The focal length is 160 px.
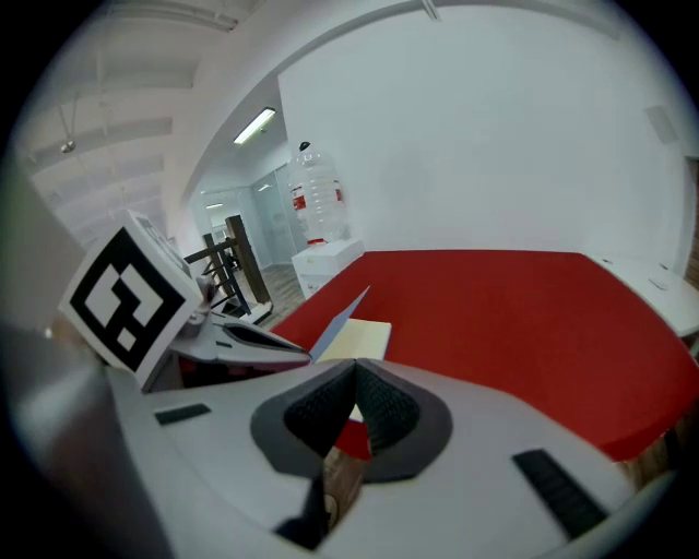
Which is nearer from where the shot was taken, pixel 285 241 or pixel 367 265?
pixel 367 265

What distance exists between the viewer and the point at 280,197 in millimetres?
3569

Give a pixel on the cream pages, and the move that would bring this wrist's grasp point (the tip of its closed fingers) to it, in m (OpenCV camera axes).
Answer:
[360,340], offset (0.025, 0.073, 0.217)

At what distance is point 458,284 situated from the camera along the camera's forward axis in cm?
45.5

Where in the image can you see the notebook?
(344, 317)

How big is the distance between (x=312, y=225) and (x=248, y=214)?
4.502 metres

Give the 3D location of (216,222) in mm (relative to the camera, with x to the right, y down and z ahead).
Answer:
(-3522, -1467, 3461)

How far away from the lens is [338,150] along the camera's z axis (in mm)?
752

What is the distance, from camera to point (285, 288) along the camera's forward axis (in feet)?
9.188

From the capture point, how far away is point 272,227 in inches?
161.59

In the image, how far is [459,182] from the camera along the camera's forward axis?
0.586m

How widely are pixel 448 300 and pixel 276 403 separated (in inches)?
17.66

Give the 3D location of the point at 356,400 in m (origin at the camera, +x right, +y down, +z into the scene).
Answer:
(0.003, 0.082, 0.096)

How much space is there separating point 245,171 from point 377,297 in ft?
17.511

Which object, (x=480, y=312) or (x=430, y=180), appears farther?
(x=430, y=180)

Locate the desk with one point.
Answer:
[512,317]

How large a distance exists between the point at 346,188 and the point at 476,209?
0.653 metres

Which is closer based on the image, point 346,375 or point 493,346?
point 346,375

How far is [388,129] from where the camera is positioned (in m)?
0.606

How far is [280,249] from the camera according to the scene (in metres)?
4.311
